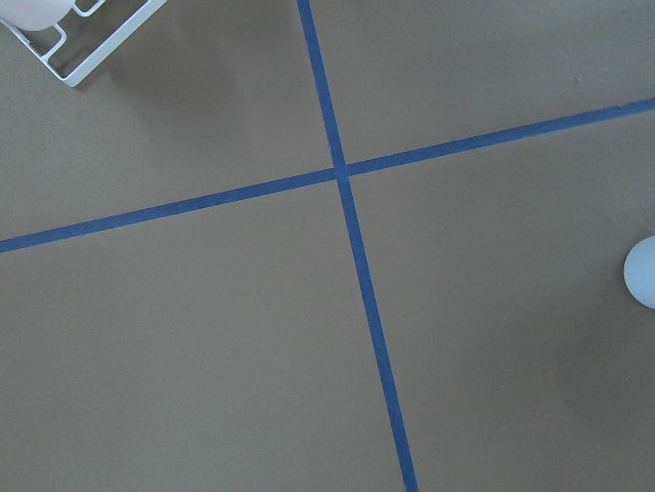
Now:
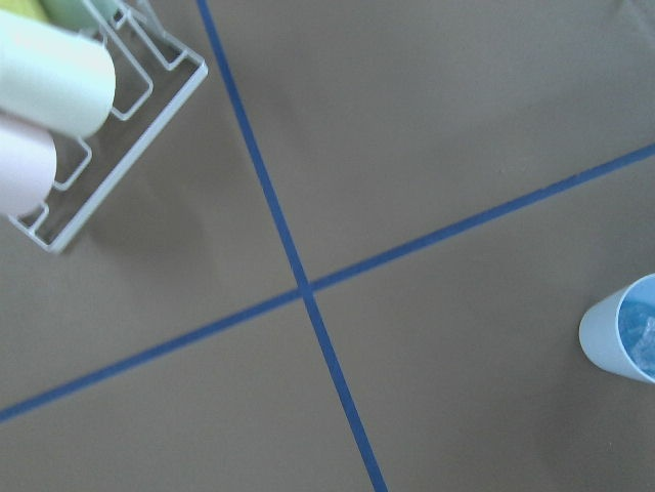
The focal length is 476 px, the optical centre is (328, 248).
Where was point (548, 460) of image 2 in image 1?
[564, 385]
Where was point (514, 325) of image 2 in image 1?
[557, 245]
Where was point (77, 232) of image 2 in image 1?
[96, 68]
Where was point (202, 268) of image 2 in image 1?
[231, 130]
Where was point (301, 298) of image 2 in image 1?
[335, 179]
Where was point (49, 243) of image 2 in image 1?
[63, 76]
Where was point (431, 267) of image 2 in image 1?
[481, 169]
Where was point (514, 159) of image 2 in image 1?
[594, 66]
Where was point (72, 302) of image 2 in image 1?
[83, 145]
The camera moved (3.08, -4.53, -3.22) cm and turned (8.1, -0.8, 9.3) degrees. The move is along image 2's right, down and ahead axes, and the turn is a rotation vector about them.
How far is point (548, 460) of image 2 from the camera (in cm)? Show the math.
Same point in image 1: (564, 385)
Lens distortion: small
Without the rotation = (564, 385) rotated by (-8.1, 0.8, -9.3) degrees = (609, 419)
Shift in x = 609 - 548 = 61 px
Pixels from centre = 609 - 328 = 281 px
Depth = (focal length * move right - pixels from centre * move ahead) / shift = (476 * 3.08 - 281 * (-3.22)) / 61 = (1466.08 - (-904.82)) / 61 = 2370.9 / 61 = 38.9 cm
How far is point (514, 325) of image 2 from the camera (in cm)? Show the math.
Same point in image 1: (557, 245)
Lens distortion: small
Without the rotation = (557, 245) rotated by (-8.1, 0.8, -9.3) degrees = (568, 274)
Shift in x = 568 - 514 = 54 px
Pixels from centre = 568 - 328 = 240 px
Depth = (focal length * move right - pixels from centre * move ahead) / shift = (476 * 3.08 - 240 * (-3.22)) / 54 = (1466.08 - (-772.8)) / 54 = 2238.88 / 54 = 41.5 cm
